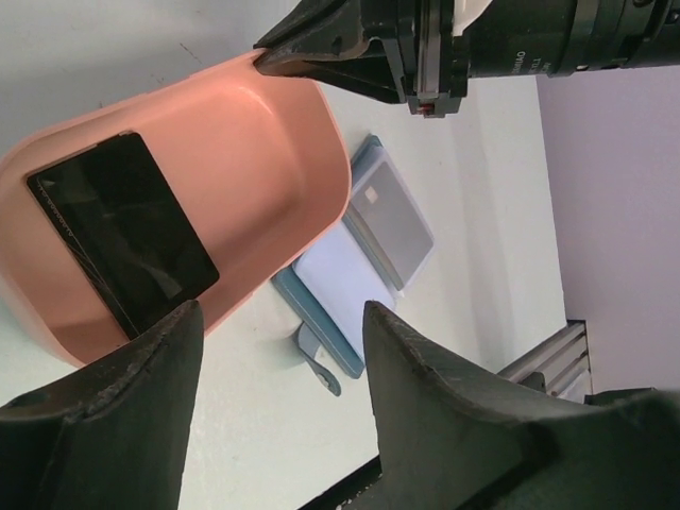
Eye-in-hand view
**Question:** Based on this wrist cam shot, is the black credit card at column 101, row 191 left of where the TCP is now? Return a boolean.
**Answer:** true

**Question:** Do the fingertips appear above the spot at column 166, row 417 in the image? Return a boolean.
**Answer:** true

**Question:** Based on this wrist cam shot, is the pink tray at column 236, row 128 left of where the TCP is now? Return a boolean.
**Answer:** true

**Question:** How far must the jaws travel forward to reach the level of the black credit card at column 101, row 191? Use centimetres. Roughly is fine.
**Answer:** 7

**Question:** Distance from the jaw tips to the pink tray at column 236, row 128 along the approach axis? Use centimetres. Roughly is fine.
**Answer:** 15

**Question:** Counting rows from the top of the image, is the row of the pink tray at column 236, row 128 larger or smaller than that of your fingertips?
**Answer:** smaller

